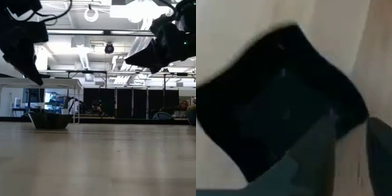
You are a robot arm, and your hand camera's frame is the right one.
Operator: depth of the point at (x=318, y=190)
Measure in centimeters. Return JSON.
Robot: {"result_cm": 6.0}
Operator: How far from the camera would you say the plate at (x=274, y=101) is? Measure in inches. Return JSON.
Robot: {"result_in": 8.4}
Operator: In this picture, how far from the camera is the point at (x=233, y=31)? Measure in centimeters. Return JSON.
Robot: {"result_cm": 24.2}
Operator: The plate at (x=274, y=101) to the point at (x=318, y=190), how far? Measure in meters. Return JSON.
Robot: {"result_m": 0.156}
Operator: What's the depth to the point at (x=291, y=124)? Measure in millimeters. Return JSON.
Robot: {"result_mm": 210}
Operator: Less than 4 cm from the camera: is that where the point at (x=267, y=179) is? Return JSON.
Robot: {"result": false}
